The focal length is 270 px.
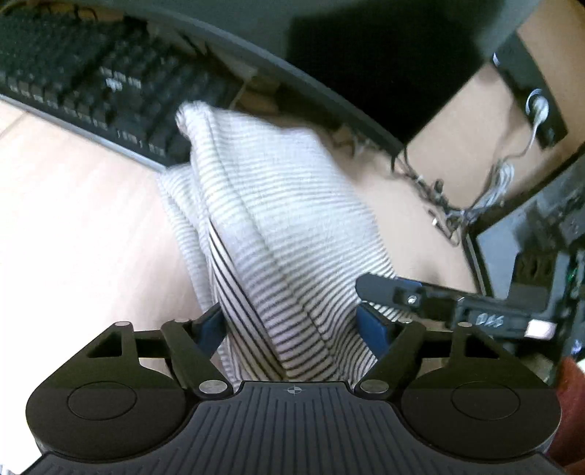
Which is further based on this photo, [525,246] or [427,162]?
[427,162]

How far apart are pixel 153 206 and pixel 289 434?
8.04 inches

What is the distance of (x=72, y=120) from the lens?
17.6cm

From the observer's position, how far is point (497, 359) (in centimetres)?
6.1

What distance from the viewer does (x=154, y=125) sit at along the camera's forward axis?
0.211 m

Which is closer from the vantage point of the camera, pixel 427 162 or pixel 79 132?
pixel 79 132

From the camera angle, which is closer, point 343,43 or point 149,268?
point 149,268

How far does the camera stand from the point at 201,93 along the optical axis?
240 mm

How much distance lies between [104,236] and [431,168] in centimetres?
56.9

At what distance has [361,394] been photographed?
0.202ft

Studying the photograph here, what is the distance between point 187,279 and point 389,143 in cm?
24.1

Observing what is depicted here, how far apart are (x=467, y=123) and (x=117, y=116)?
555mm

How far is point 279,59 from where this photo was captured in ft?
0.765

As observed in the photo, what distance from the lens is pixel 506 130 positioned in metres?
0.401

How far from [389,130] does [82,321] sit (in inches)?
12.69

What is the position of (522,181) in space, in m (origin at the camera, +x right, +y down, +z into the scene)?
(0.522, -0.150, 0.459)

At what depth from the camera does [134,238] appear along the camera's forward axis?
0.184 m

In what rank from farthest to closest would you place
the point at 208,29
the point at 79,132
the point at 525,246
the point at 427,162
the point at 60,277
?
the point at 427,162, the point at 525,246, the point at 208,29, the point at 79,132, the point at 60,277

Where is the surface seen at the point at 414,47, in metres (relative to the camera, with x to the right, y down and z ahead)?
(0.120, -0.195, 0.201)

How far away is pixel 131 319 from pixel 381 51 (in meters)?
0.310

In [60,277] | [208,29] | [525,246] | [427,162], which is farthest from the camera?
[427,162]

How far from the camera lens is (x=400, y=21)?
0.609ft

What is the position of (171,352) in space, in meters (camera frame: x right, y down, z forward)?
(-0.038, 0.033, 0.078)
